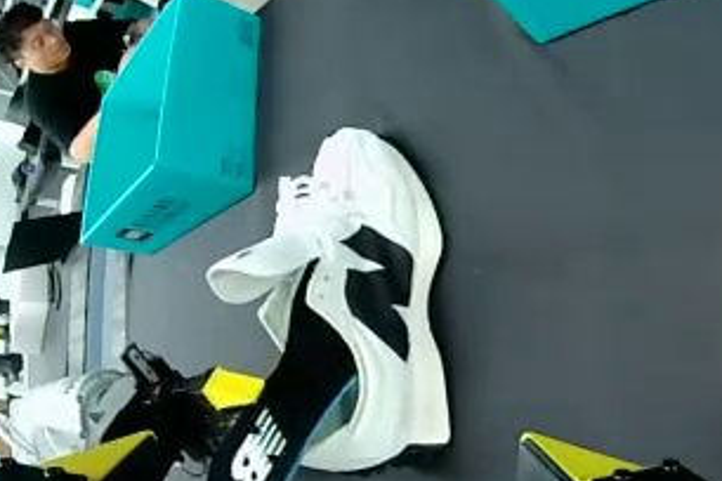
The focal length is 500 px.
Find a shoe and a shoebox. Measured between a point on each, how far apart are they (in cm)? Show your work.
Shoe: pixel (348, 258), depth ≈ 36.1 cm
Shoebox: pixel (175, 147), depth ≈ 55.6 cm
Offset across the image ≈ 24.2 cm
Depth offset = 55.6 − 36.1 = 19.5 cm
Straight-line distance = √(offset across the image² + depth offset²) = √(24.2² + 19.5²) = 31.1 cm
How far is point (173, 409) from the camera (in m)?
0.36
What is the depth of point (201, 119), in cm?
58.9
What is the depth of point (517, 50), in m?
0.36
